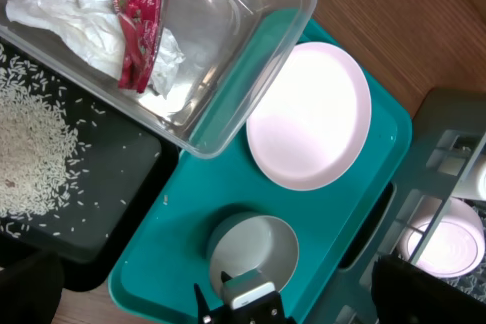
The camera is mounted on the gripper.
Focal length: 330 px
How far is the bowl @ (x=310, y=119) laterally from where the fingertips are in centimeters? Number only. Count right as positive.
11.9

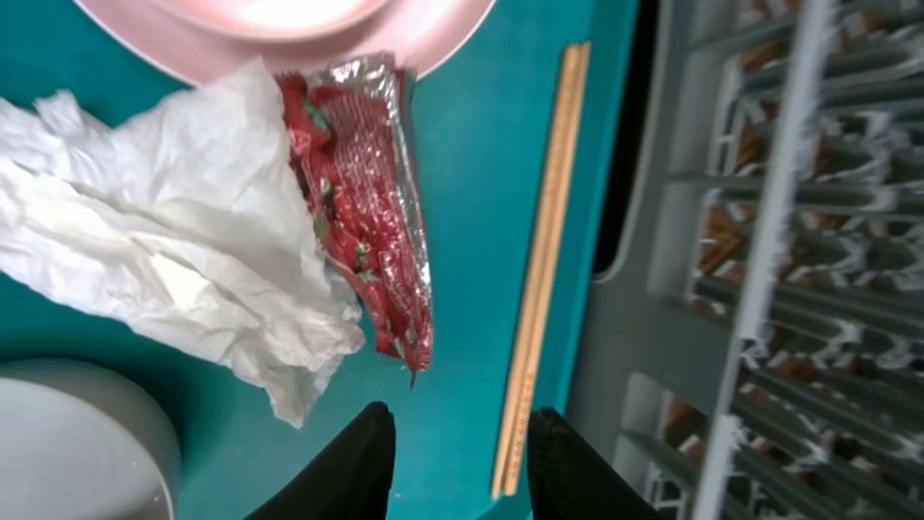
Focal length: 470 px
How far is the red wrapper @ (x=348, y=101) laterally from where the fingertips are in centimeters? Number only. Positive means right.
-4.1

